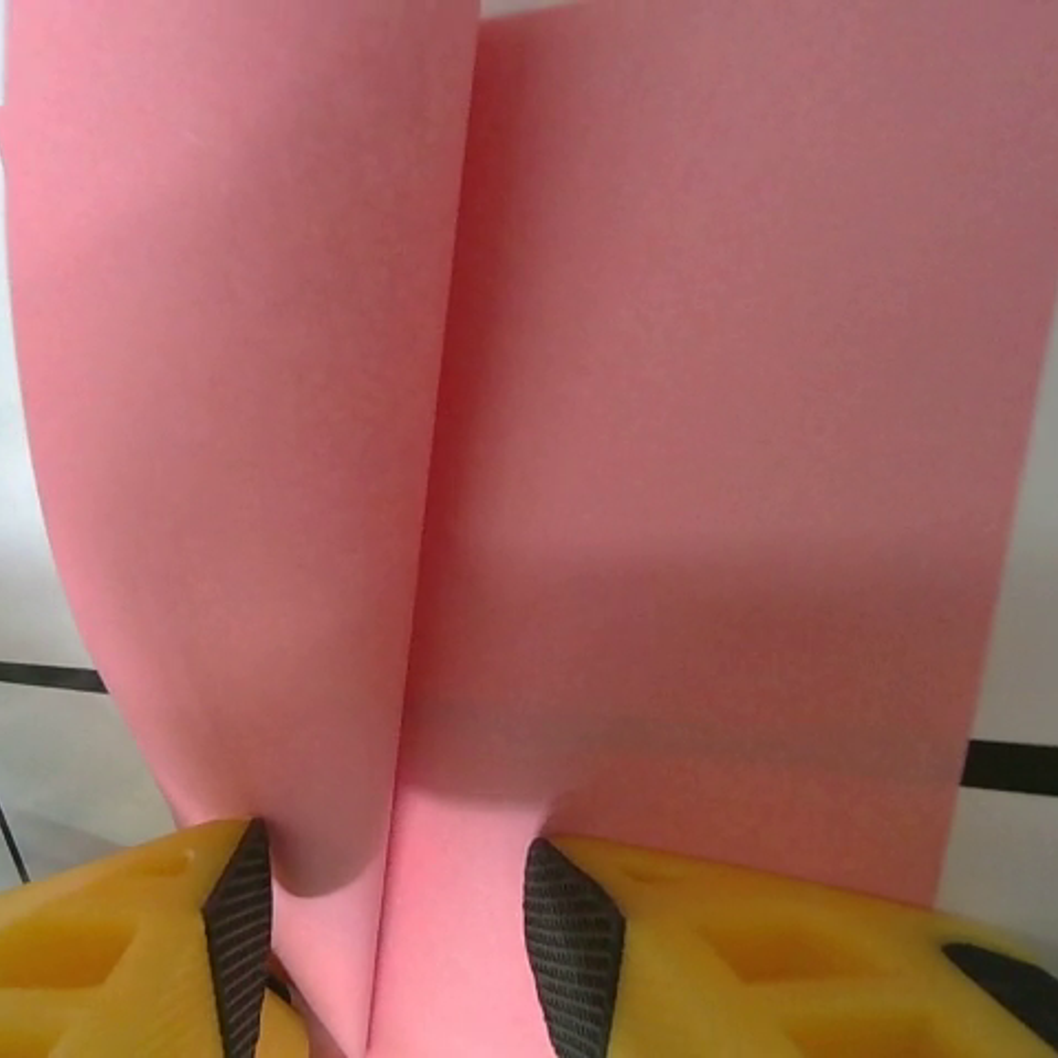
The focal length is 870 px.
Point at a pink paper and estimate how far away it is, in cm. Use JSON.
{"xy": [761, 252], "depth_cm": 5.1}
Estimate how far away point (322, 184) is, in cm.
6.5
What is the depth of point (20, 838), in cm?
15.2
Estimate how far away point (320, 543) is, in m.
0.08
